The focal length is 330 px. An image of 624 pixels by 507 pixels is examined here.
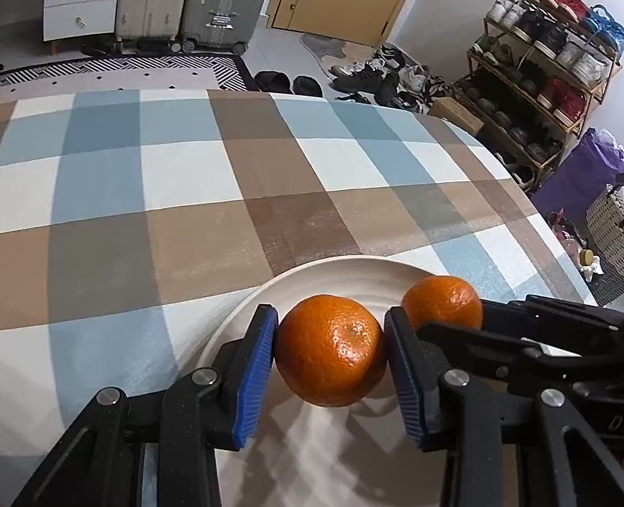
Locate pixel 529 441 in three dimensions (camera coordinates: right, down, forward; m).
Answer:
(0.052, 0.048, 0.058)

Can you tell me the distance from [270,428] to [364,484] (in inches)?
2.11

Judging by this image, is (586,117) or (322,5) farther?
(322,5)

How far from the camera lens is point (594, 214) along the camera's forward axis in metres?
0.80

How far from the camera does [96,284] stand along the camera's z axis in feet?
0.48

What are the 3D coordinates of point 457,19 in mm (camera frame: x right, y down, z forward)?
(918, -1484, 1568)

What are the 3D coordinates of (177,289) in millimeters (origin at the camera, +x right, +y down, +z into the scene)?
(-71, 20, 163)

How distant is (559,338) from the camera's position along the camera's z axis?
0.454 ft

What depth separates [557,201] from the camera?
1105 millimetres

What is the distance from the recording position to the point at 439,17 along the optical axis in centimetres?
167.7

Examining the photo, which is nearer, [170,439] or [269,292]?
[170,439]

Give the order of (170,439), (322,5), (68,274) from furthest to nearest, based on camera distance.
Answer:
1. (322,5)
2. (68,274)
3. (170,439)

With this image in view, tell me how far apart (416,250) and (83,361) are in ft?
0.74

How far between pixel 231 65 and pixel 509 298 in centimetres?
140.4

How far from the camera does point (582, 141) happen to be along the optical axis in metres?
0.96

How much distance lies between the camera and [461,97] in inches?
55.71

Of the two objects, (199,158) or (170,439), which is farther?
(199,158)

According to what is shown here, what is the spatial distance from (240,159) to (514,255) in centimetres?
26.8

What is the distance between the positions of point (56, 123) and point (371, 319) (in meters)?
0.27

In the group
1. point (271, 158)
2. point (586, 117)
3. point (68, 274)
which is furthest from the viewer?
point (586, 117)

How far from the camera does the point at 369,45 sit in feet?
6.89

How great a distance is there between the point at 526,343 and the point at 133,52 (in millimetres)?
1577

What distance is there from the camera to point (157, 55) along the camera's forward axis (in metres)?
1.12
